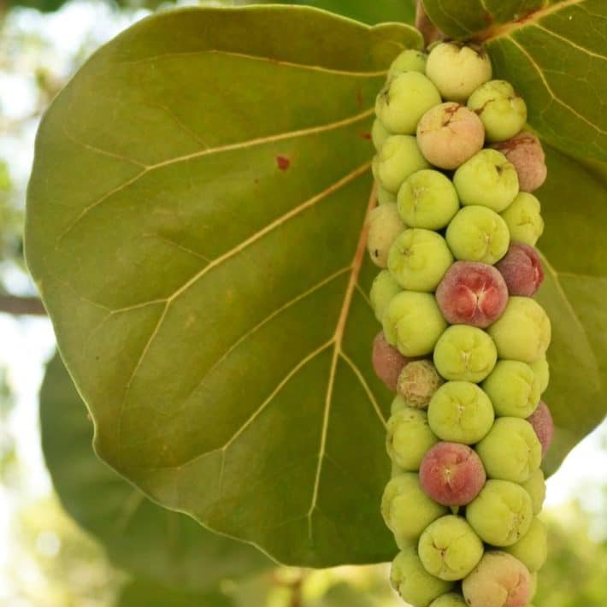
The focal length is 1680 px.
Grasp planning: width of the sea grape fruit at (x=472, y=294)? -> 0.019 m.
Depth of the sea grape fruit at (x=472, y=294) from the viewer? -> 0.439 m.
